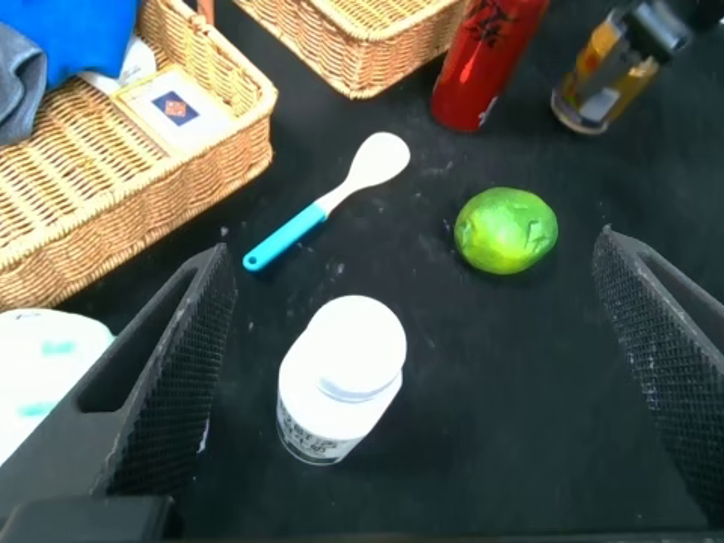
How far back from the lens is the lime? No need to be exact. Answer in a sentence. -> The depth is 35 centimetres.
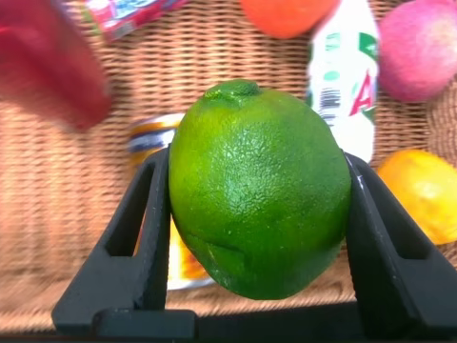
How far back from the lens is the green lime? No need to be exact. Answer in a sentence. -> The depth is 9 centimetres.
